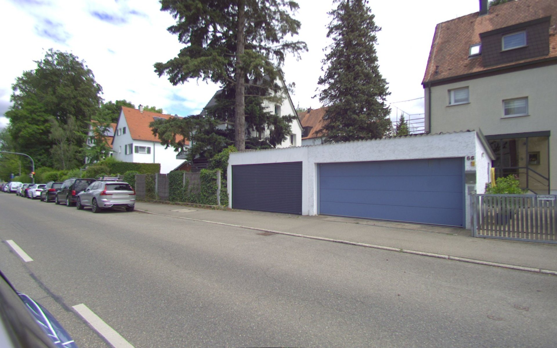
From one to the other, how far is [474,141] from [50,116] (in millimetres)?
62148

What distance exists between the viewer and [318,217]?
12.4 m

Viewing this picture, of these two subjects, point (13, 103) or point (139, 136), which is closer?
point (139, 136)

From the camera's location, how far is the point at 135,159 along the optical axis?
3863 cm

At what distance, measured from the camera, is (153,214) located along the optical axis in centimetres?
1541

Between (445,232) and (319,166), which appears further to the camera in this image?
(319,166)

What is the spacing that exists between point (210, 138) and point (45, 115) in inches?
1888

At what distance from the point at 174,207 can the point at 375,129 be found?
14.0 m

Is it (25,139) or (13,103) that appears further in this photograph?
(13,103)

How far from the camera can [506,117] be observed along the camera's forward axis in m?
13.9

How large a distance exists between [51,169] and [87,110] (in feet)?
40.3

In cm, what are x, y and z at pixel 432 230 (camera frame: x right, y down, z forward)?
(492, 174, 896)

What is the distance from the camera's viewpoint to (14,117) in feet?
190

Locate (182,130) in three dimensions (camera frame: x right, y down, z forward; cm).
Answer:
(-581, -263, 1823)

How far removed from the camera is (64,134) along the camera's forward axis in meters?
49.3

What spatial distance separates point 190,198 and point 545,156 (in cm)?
1797

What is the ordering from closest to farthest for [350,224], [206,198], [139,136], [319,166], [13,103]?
[350,224] < [319,166] < [206,198] < [139,136] < [13,103]

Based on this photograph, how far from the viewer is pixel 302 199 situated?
1264 cm

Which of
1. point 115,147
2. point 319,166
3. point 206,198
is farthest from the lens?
point 115,147

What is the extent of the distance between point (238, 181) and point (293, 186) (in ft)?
11.7

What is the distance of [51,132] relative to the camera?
50.7 m

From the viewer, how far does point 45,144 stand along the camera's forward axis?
4993 centimetres

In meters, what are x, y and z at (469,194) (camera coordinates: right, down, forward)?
(5.88, 0.62, 8.72)
